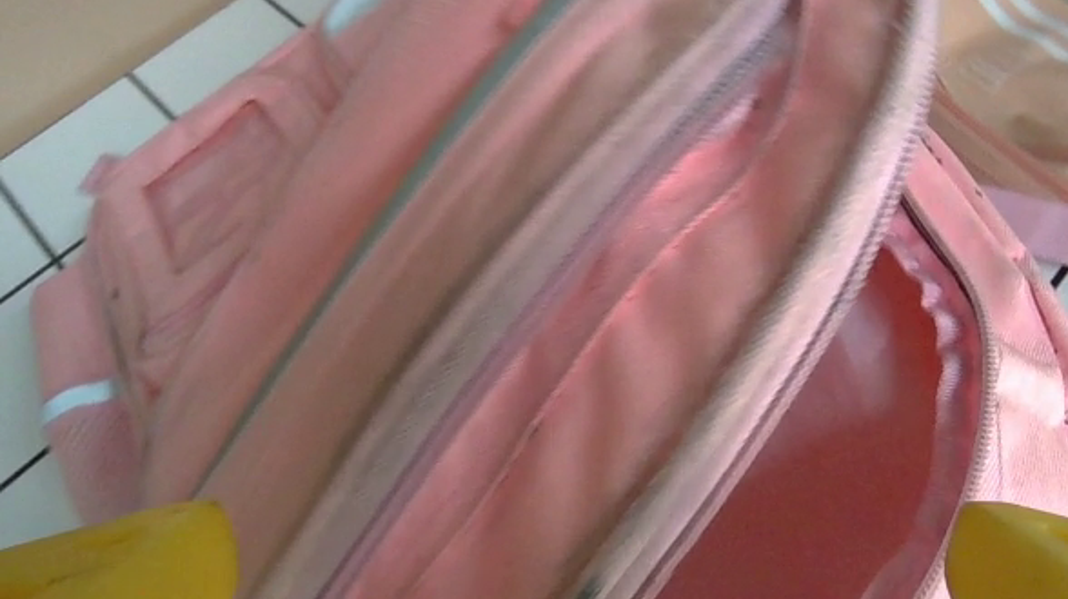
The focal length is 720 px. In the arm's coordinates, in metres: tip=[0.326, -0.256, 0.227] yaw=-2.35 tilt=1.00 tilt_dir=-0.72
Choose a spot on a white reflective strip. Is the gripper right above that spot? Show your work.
White reflective strip: pixel (73, 400)
Going straight down, the gripper lands at: (598, 565)
Offset right in the picture ≈ -0.258 m
Offset up in the picture ≈ 0.102 m
Picture right, in the arm's axes = (cos(yaw), sin(yaw)) = (cos(-2.35), sin(-2.35)) = (-0.703, -0.711)
Picture up, in the arm's axes = (-sin(yaw), cos(yaw)) = (0.711, -0.703)
Move = offset right × picture right + offset up × picture up = -0.258 × (-0.703, -0.711) + 0.102 × (0.711, -0.703) = (0.254, 0.112) m
New position = tip + move = (0.326, -0.256) + (0.254, 0.112) = (0.580, -0.144) m
Distance to move = √(0.254² + 0.112²) = 0.278 m
Lined up (within 0.02 m)? 0.278 ≥ 0.02, so no
